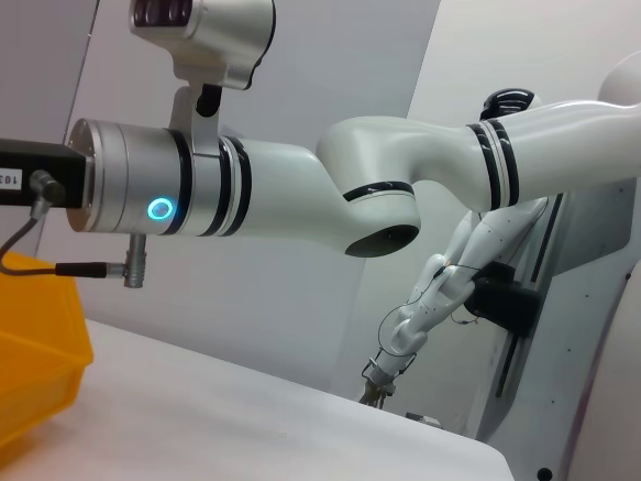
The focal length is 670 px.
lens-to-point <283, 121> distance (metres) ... 0.83
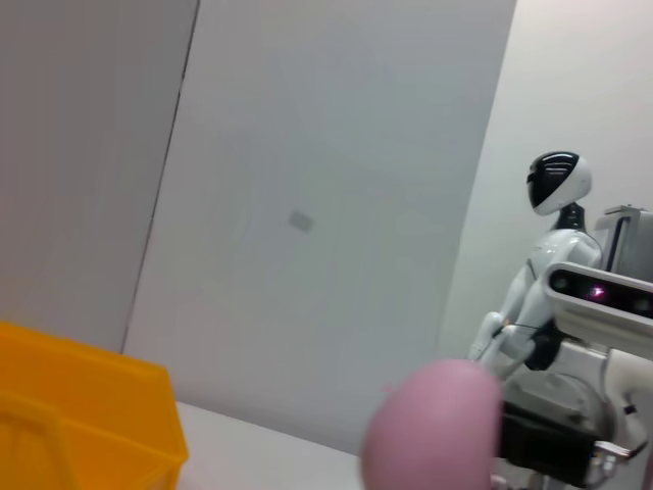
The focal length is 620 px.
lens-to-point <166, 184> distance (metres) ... 0.83
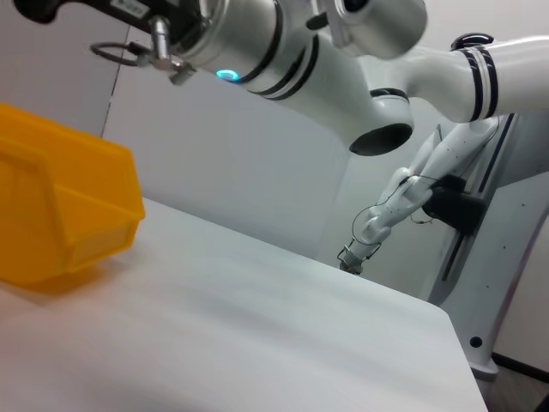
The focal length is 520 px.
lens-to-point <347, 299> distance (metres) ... 0.68
